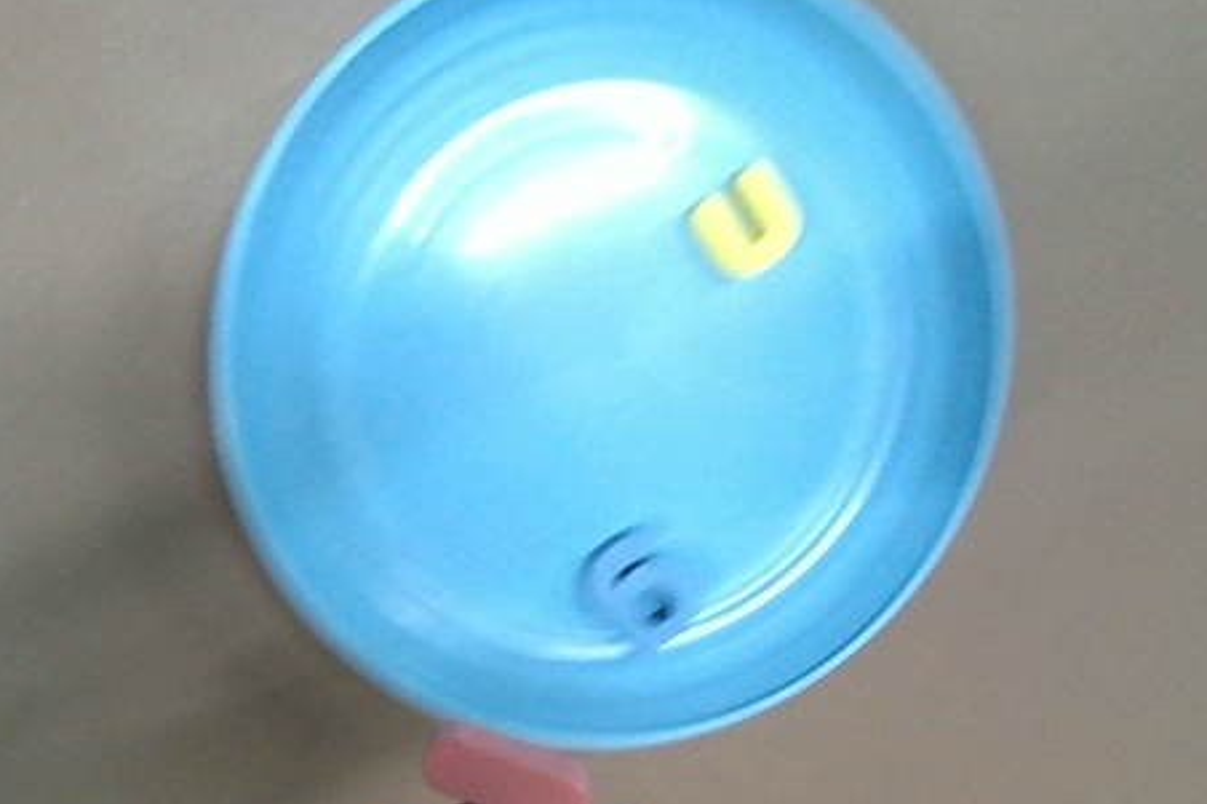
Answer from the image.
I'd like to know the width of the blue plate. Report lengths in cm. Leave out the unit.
19.8
